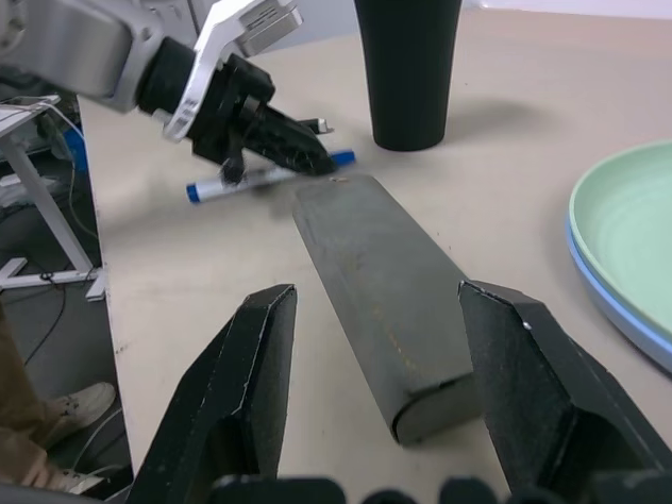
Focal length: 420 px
- Which one's nearer, the spot at pixel [415, 167] or the closed grey oblong case near [380, 294]? (Use "unknown" if it's out of view.)
- The closed grey oblong case near [380, 294] sits closer.
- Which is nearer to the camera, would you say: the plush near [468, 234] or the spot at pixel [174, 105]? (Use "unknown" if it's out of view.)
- unknown
